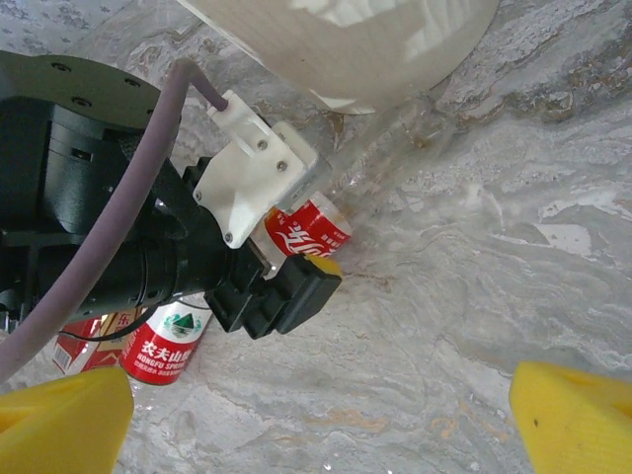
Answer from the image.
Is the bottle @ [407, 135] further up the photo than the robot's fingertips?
Yes.
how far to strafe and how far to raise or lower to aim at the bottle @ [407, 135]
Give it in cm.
Right: 7.8cm, then up: 0.9cm.
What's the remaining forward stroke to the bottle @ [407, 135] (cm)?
27.1cm.
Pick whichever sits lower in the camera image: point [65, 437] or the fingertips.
Point [65, 437].
